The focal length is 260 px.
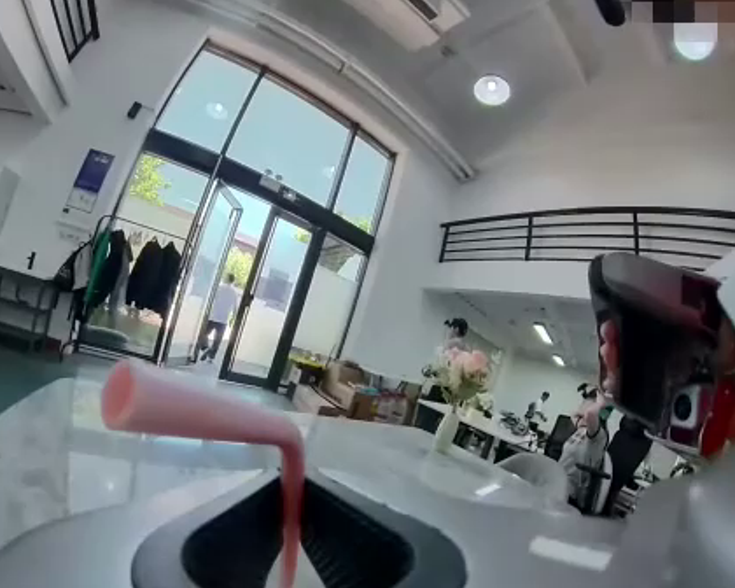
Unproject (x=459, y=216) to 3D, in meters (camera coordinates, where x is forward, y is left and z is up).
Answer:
(4.955, -1.688, 1.426)

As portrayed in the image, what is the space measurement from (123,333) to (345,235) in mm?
3294

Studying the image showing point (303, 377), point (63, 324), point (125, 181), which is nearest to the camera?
point (63, 324)

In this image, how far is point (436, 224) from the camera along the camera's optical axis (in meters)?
5.02

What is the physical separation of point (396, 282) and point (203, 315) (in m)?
2.95

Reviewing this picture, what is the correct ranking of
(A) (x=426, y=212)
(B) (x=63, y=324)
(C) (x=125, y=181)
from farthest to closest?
(A) (x=426, y=212), (C) (x=125, y=181), (B) (x=63, y=324)

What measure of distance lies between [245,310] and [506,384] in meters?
6.81

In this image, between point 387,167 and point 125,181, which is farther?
point 387,167

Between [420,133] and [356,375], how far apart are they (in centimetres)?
406.4

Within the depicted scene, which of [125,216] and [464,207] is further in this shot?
[464,207]

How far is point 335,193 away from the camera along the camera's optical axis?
391.7 centimetres

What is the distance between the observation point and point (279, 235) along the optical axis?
3.39 m

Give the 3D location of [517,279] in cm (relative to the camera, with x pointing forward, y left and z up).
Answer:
(388.2, -219.5, 26.6)

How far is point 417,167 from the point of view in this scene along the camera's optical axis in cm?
467.0

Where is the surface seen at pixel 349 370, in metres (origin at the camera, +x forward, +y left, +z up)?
(3.541, 0.229, -1.041)

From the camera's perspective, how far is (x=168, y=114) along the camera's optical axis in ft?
7.66

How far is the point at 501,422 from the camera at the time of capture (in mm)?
1685

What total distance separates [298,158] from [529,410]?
6.87 m

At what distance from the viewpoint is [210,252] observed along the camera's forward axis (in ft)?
9.15

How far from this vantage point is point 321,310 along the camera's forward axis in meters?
3.84

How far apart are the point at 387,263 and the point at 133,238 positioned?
3458 mm

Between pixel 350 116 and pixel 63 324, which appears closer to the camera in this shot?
pixel 63 324

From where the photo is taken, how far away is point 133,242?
205.4 cm
